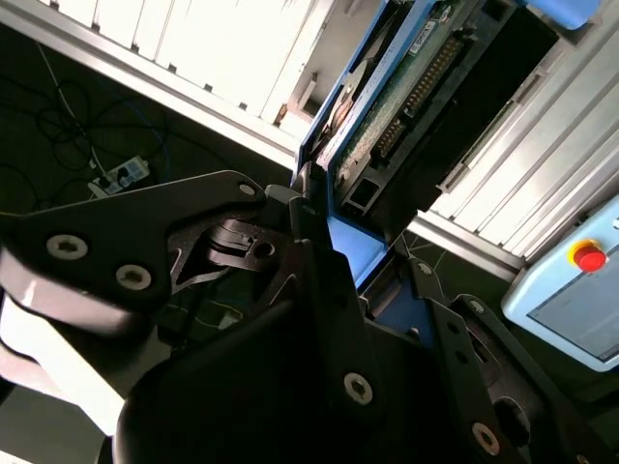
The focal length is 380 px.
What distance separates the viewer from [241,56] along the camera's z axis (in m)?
0.38

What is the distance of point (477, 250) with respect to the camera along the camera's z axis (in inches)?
19.32

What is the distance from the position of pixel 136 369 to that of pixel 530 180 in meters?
0.48

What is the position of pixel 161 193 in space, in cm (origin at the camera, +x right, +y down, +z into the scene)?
(-3.5, -0.9, 9.2)

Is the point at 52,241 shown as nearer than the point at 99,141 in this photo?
Yes

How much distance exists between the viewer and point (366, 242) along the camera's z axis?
0.13 meters

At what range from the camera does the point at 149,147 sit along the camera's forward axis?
127.7 centimetres

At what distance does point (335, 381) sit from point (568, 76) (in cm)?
44.6

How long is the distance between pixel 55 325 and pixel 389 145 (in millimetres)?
100

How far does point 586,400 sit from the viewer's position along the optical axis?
1.81m

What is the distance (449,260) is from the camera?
4.979 ft

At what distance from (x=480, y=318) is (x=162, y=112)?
1287 mm

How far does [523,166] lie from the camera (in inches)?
16.94

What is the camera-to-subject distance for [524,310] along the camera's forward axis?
1.617ft

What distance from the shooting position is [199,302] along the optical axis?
1519 millimetres

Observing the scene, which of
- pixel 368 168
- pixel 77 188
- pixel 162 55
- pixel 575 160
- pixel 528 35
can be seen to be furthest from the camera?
pixel 77 188

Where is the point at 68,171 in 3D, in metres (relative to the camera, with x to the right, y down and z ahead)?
(-0.835, -0.204, 1.318)

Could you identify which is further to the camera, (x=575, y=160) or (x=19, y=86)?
(x=19, y=86)

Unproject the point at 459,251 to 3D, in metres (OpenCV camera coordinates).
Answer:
(0.195, 0.028, 0.492)

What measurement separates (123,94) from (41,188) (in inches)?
19.29

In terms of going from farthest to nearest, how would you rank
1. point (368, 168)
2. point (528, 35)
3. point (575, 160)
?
point (575, 160) > point (368, 168) > point (528, 35)

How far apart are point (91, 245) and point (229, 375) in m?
0.04

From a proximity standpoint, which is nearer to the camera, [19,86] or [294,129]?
[294,129]
